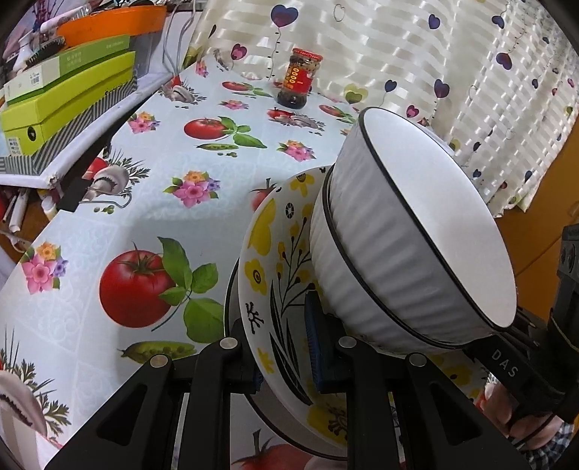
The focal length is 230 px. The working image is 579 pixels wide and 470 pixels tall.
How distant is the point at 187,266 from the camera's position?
17.4 centimetres

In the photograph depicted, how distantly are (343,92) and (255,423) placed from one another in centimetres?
72.0

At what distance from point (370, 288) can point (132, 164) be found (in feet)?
0.911

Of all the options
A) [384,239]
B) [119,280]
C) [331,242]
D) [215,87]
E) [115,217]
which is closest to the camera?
[384,239]

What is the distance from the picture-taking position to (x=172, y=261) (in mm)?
172

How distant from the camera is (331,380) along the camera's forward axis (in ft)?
0.207

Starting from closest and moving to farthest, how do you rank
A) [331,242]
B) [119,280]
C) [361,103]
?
[331,242] < [119,280] < [361,103]

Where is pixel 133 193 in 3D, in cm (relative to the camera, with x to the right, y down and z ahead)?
(-16.2, -4.4, 19.7)

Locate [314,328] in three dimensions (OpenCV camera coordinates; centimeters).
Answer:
(1.0, 3.7, 8.5)

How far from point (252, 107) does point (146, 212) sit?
307mm

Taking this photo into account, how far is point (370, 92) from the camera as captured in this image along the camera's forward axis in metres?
0.550

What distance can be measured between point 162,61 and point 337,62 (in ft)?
1.596

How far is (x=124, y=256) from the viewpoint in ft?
0.520

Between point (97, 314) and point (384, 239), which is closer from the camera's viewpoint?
point (384, 239)

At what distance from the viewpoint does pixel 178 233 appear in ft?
0.619

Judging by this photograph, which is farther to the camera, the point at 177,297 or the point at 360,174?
the point at 177,297

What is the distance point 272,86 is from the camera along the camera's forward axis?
20.80 inches

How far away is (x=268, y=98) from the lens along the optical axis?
1.485 feet

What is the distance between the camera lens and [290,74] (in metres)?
0.390

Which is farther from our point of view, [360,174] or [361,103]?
[361,103]

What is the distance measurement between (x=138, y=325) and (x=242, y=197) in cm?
16.1

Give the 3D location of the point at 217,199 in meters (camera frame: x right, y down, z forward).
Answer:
(-0.073, -0.036, 0.226)

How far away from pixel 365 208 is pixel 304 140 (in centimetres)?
32.1
